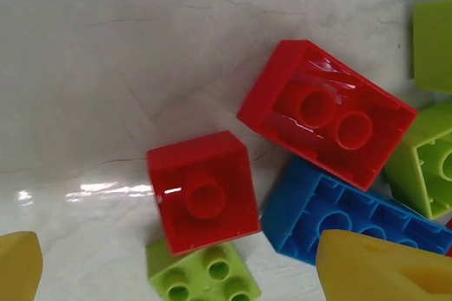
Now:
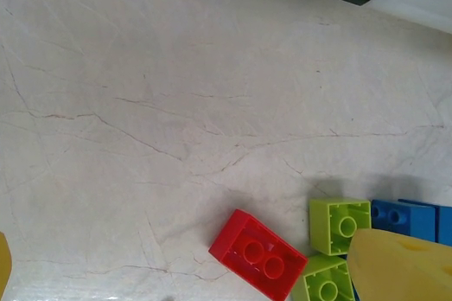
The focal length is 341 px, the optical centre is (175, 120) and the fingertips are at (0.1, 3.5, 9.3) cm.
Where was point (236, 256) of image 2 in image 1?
[285, 119]
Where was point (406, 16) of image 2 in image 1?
out of view
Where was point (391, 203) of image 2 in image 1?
out of view
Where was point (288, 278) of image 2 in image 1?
[379, 147]
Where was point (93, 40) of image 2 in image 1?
out of view
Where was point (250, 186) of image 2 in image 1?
out of view
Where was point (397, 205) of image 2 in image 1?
out of view
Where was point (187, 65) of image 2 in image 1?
out of view
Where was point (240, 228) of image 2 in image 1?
[288, 73]
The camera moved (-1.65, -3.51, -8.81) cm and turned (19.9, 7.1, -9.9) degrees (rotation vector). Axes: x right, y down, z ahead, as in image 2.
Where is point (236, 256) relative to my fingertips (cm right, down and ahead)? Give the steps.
In image 1: (285, 119)
Lens distortion: small
With the camera's turn undone = (285, 119) rotated by (-19.9, -7.1, 9.9) degrees = (234, 256)
Parallax in x = 234 - 236 = -2 px, too small to triangulate
Depth by eye: about 19.6 cm
Right of the camera = (x - centre x) * depth / focal length = (236 - 175) * 19.6 / 341 = 3.5 cm
Down from the camera = (y - centre y) * depth / focal length = (256 - 120) * 19.6 / 341 = 7.8 cm
Offset = (right, down, depth) - fingertips = (3.5, 7.8, 19.6) - (0.1, 3.5, 9.3) = (3.4, 4.3, 10.3) cm
Between the fingers? no
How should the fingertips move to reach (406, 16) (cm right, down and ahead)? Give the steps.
In image 1: out of view, so can't triangulate
Depth by eye: about 22.4 cm
Right of the camera: about 15.4 cm
Down from the camera: about -7.0 cm
Offset = (right, down, depth) - fingertips = (15.4, -7.0, 22.4) - (0.1, 3.5, 9.3) = (15.3, -10.5, 13.1) cm
Between the fingers? no
